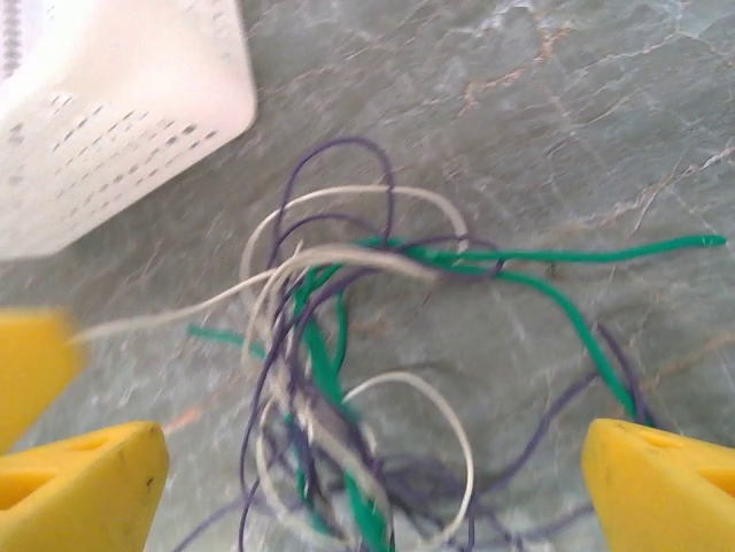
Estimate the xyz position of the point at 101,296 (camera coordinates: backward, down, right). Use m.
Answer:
(-0.273, 0.015, -0.166)

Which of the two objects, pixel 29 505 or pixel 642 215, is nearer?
pixel 29 505

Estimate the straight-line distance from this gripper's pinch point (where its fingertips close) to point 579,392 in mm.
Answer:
82

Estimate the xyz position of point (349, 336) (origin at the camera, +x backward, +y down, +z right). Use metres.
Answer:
(-0.185, 0.026, -0.009)

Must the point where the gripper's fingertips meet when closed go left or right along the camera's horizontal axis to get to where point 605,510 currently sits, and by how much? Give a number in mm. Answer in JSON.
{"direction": "right", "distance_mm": 45}

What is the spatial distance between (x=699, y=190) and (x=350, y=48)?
5.97 inches

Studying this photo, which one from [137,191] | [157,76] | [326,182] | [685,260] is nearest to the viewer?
[685,260]

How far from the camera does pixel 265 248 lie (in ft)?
0.701

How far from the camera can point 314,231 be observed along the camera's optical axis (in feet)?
0.660

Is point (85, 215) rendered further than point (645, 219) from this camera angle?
Yes

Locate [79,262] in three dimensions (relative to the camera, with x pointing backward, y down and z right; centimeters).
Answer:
(-29.0, -0.6, -19.0)

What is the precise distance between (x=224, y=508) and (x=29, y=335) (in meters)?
0.144

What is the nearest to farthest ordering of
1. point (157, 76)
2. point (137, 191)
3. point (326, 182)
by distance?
point (157, 76) → point (326, 182) → point (137, 191)

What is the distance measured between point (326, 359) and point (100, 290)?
175 mm

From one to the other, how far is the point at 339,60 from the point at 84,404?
0.244 m

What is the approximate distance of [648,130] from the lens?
14.3cm

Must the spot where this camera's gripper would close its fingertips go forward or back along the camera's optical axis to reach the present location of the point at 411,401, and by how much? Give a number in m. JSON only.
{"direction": "forward", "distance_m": 0.075}

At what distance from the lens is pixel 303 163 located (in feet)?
0.687

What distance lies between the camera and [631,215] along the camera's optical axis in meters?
0.142

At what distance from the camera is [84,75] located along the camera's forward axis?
140 mm

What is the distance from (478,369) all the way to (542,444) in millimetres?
31

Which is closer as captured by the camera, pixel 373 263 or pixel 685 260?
pixel 685 260

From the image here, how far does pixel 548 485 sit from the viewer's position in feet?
0.468

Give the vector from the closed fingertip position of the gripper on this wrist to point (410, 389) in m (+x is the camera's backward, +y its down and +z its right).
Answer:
(-0.076, 0.009, 0.014)

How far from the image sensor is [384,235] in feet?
0.602

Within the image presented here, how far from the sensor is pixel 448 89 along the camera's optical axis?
0.585 feet

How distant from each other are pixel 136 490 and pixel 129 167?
7.17 inches
